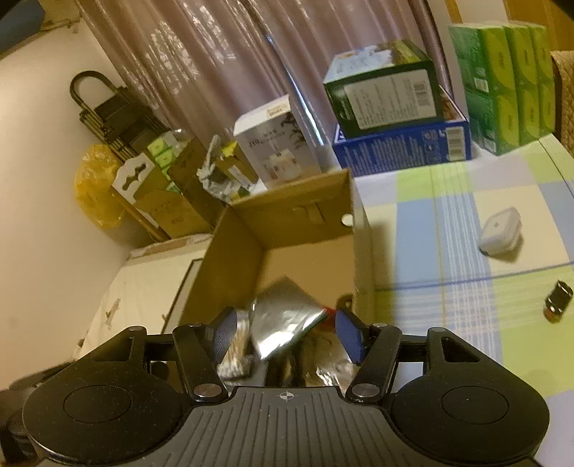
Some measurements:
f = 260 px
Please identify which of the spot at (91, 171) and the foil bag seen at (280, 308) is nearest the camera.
foil bag seen at (280, 308)

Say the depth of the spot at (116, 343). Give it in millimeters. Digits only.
72

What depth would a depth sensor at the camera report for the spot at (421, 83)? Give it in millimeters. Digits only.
348

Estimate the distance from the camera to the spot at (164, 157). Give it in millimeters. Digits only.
1309

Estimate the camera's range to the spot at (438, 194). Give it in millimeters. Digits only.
416

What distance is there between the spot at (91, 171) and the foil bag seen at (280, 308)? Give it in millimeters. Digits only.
1434

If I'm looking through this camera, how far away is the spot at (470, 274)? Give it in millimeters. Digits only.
306

